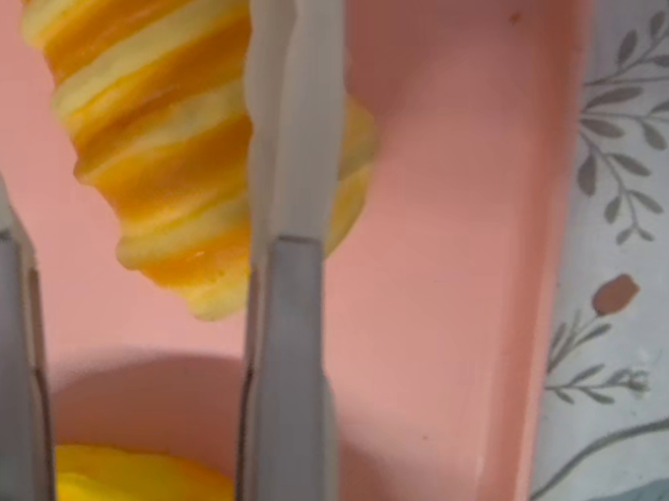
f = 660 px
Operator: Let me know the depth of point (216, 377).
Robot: 18.3 centimeters.
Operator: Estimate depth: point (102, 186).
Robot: 11.8 centimeters.
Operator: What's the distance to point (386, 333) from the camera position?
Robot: 17.5 centimeters.
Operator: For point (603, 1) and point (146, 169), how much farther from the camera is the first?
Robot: 4.1 centimeters.
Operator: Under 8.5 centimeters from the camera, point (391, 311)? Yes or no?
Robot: No.
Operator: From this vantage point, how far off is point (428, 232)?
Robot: 16.8 centimeters.
